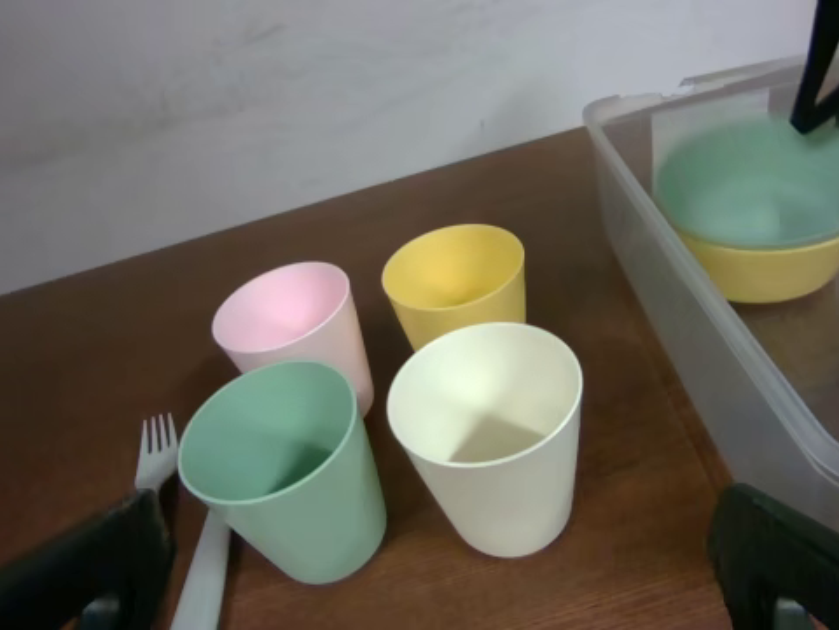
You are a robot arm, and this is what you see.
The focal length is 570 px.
left or right from the jaws to the yellow bowl located at (768,265)	Right.
the yellow bowl located at (768,265) approach depth from the gripper tips	0.232 m.
